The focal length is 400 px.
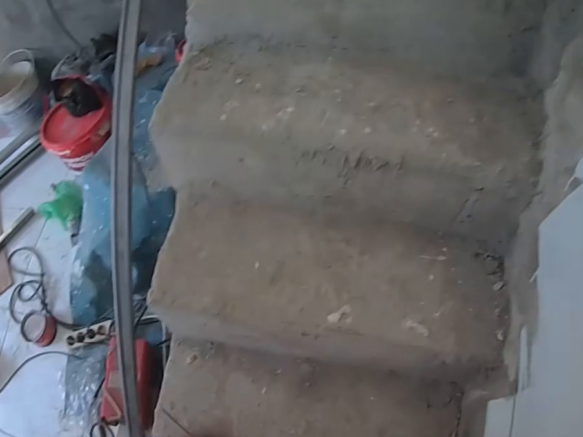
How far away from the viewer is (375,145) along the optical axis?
2.147ft

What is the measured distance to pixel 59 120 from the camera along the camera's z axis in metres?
1.363

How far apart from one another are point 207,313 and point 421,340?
1.359ft

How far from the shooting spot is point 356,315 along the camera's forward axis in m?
0.716

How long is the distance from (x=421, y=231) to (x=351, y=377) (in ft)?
1.212

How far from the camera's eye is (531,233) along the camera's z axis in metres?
0.633

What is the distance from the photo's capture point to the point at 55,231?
4.926ft

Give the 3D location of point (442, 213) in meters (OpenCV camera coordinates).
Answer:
(0.307, -0.019, 0.768)

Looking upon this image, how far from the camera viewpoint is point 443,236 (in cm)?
81.5

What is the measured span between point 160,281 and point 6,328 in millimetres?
1126

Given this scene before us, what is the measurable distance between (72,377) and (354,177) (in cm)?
118.1

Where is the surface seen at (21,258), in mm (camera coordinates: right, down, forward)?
(-1188, 136, 1458)

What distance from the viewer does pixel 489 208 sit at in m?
0.706

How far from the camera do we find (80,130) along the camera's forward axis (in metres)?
1.314

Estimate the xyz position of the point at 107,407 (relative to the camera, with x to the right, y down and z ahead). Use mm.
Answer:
(-529, 536, 964)

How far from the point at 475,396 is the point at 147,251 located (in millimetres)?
1007

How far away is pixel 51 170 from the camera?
5.535 ft
